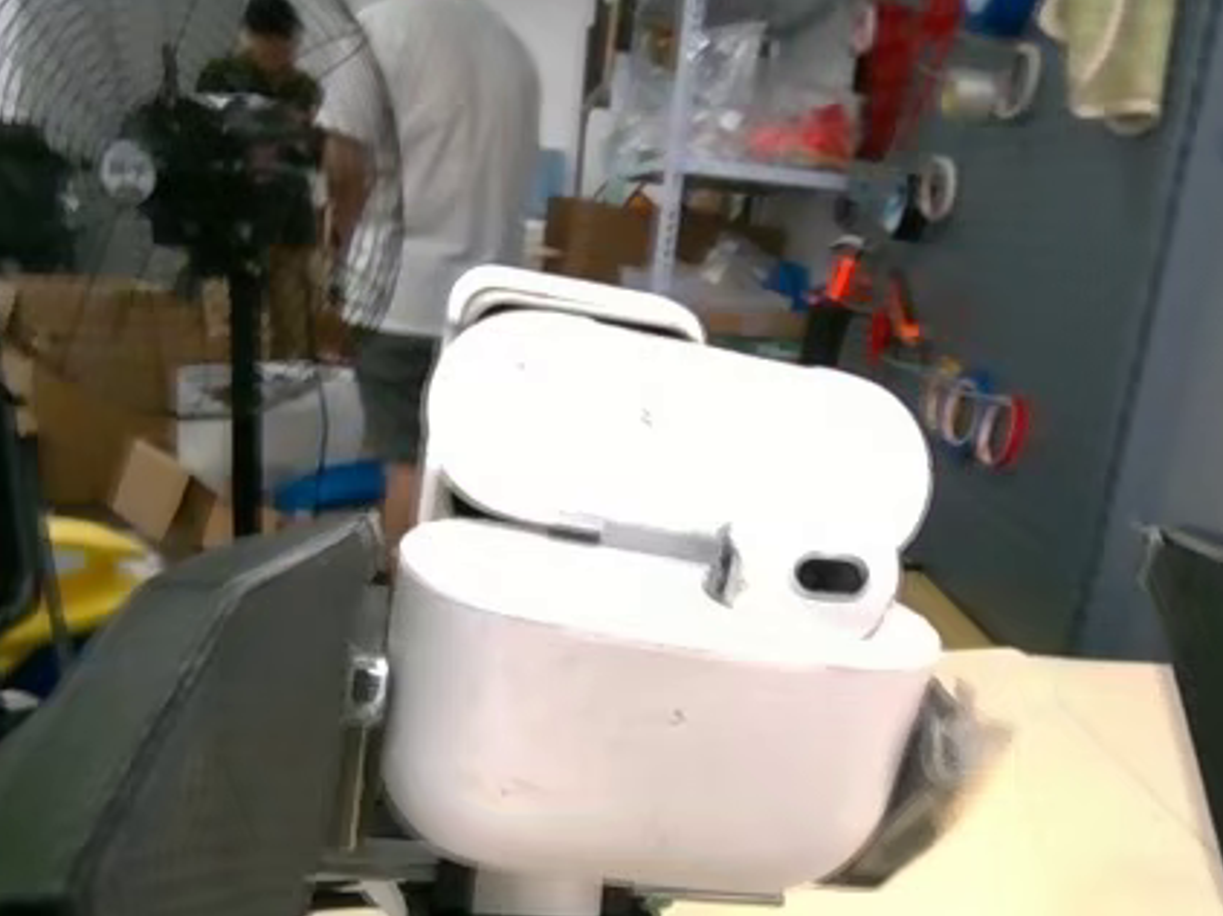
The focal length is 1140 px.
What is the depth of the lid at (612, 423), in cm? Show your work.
True size ≈ 5.3 cm
Edges: (426, 412), (924, 442)
Size in the image = √((924 − 426)² + (442 − 412)²) = 499 px
Distance from the camera = focal length × true size ÷ size in the image = 1140 × 5.3 ÷ 499 = 12.1 cm
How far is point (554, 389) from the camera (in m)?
0.118
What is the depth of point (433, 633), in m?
0.102
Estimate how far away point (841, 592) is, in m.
0.110
